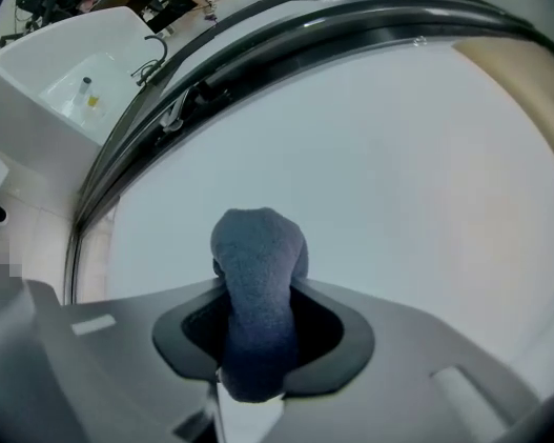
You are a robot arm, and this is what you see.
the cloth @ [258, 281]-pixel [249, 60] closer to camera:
The cloth @ [258, 281].
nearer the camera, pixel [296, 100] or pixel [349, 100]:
Pixel [349, 100].
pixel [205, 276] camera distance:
0.154 metres.
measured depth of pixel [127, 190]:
0.310 metres.
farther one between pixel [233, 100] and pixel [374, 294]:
Pixel [233, 100].
